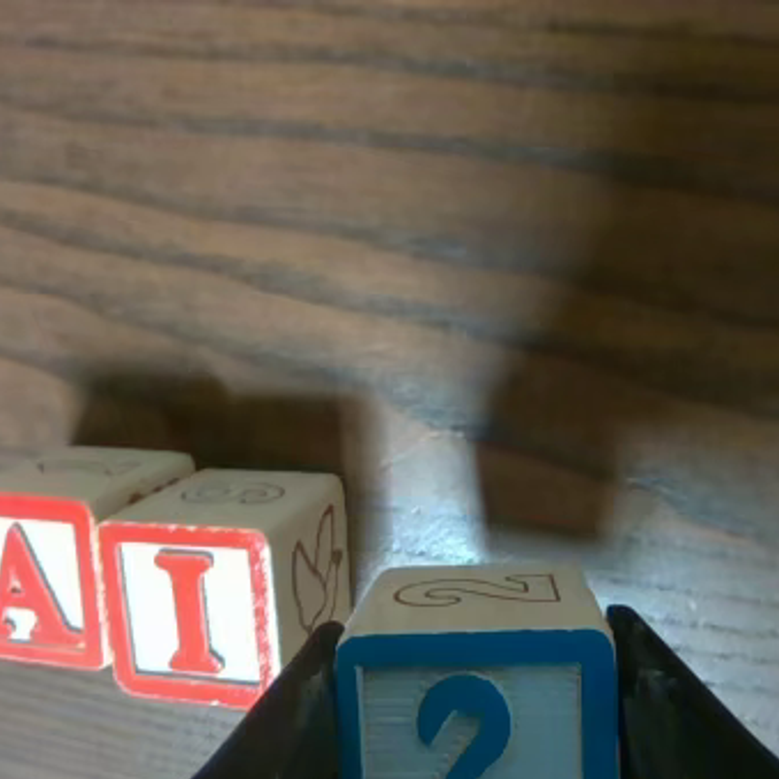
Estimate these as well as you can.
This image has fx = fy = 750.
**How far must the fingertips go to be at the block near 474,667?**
The gap is 1.1 cm.

